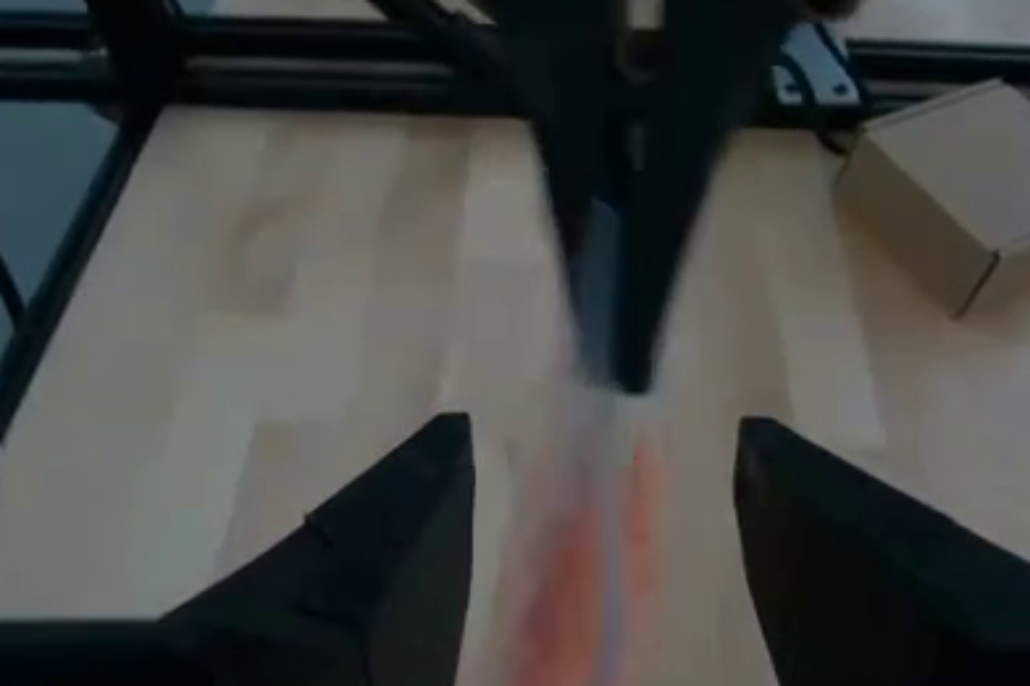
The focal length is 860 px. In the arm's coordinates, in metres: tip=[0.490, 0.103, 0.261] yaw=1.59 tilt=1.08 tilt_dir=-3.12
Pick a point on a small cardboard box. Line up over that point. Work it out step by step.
Small cardboard box: at (981, 190)
Where the gripper would land: below the image
Error right in the image ~ 0.227 m
Error up in the image ~ 0.276 m
Image right, in the arm's axes = (cos(yaw), sin(yaw)) = (cos(1.59), sin(1.59)) = (-0.019, 1.000)
Image up, in the arm's axes = (-sin(yaw), cos(yaw)) = (-1.000, -0.019)
Move = error right * image right + error up * image up = 0.227 * (-0.019, 1.000) + 0.276 * (-1.000, -0.019) = (-0.280, 0.222) m
Goal = tip + move = (0.490, 0.103) + (-0.280, 0.222) = (0.210, 0.325) m
Length of the move = sqrt((-0.280)**2 + 0.222**2) = 0.357 m
Lined up already (within 0.02 m)? 0.357 >= 0.02, so no
